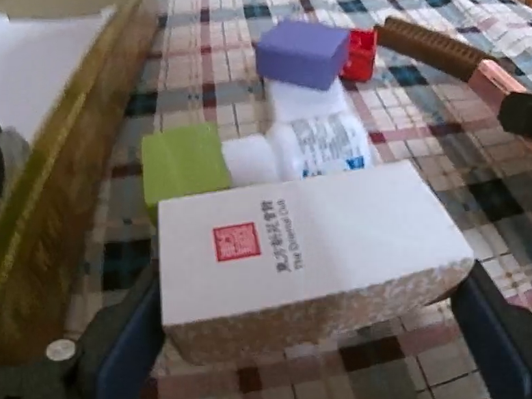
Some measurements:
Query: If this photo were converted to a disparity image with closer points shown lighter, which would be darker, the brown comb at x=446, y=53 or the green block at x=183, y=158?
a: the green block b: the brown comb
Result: b
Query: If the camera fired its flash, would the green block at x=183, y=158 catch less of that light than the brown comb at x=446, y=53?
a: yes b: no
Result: b
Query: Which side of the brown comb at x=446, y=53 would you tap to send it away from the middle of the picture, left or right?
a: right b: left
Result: b
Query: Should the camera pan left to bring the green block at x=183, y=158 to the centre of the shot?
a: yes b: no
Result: a
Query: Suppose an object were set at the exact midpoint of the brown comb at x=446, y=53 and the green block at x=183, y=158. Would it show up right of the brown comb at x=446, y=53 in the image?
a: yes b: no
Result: b
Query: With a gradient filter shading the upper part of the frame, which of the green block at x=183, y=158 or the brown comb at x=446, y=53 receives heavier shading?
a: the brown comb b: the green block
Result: a
